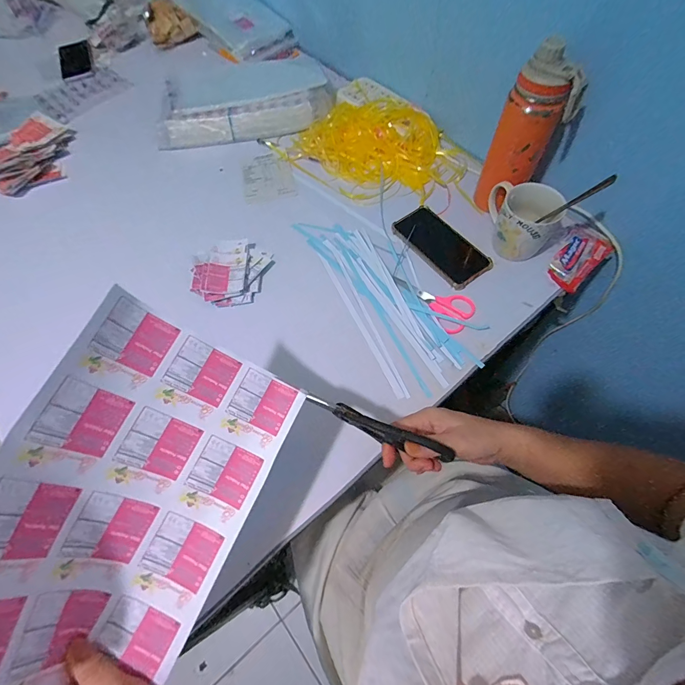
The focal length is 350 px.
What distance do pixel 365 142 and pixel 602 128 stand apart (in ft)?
1.288

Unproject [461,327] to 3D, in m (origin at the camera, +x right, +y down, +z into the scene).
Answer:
(0.175, -0.022, 0.515)

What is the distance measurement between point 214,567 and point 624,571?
31.0 centimetres

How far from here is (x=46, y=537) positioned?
0.259 meters

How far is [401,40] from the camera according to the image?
0.729m

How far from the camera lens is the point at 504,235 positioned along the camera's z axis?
0.533 metres

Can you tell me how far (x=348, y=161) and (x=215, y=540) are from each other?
26.00 inches

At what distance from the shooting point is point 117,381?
0.968ft

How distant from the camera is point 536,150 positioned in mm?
506

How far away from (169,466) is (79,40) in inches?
36.24

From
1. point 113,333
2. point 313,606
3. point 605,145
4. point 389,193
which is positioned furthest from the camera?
point 389,193

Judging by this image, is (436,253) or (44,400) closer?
(44,400)

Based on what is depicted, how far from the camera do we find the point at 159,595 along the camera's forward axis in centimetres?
30.4

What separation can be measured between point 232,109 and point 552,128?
0.615 metres

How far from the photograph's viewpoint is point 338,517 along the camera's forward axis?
0.565 metres

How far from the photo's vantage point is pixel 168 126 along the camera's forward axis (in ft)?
2.408

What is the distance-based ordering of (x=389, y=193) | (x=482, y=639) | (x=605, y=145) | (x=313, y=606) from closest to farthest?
(x=482, y=639)
(x=605, y=145)
(x=313, y=606)
(x=389, y=193)

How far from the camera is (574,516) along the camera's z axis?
26.4cm

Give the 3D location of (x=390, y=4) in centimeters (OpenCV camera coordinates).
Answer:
(9.9, -68.8, 71.1)

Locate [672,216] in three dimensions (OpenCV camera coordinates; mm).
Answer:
(412, -158, 436)

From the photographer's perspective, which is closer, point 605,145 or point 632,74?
point 632,74

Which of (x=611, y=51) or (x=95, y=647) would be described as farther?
(x=611, y=51)

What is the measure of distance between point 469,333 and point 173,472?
0.414 metres
